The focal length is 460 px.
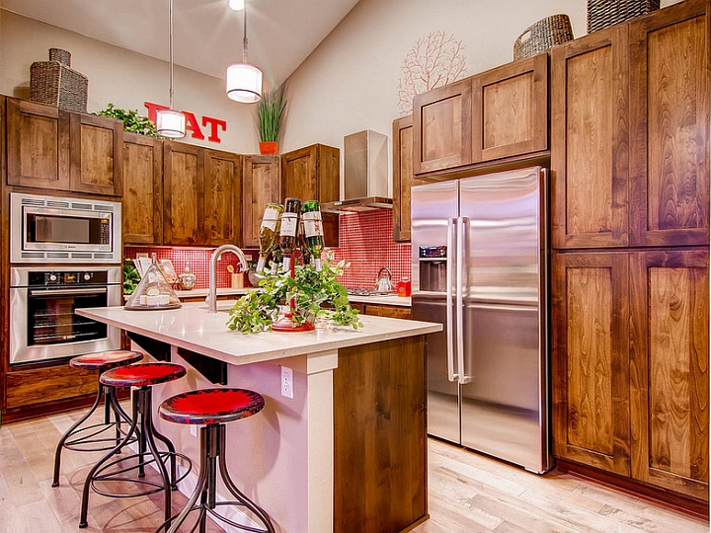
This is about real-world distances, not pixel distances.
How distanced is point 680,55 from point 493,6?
1869 mm

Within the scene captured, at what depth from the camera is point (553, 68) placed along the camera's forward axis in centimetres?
263

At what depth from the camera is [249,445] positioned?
1.98 meters

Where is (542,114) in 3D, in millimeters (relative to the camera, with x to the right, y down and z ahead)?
(1084, -879, 2667)

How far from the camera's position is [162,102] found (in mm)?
4957

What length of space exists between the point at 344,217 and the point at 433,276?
2.02 m

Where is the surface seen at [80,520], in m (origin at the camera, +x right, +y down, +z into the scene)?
(-1.26, 1.17, 2.08)

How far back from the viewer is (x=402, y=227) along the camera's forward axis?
12.7ft

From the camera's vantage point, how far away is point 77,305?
376cm

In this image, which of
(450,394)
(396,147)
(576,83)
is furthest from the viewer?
(396,147)

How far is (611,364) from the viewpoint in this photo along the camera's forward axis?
7.86 feet

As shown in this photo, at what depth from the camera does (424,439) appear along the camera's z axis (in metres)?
2.12

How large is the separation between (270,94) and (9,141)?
9.74 ft

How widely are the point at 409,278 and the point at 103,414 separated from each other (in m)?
2.78

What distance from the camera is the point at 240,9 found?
450cm

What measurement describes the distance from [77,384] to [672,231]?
4236 mm

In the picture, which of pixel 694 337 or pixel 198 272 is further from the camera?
pixel 198 272

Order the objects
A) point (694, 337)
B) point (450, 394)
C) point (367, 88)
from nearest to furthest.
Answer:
point (694, 337) < point (450, 394) < point (367, 88)

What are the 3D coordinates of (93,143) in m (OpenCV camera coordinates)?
(-2.23, -1.04, 3.85)

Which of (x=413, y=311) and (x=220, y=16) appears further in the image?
(x=220, y=16)

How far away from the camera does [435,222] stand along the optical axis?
123 inches

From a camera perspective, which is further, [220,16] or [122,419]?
[220,16]

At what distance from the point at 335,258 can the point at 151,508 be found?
3.19 m
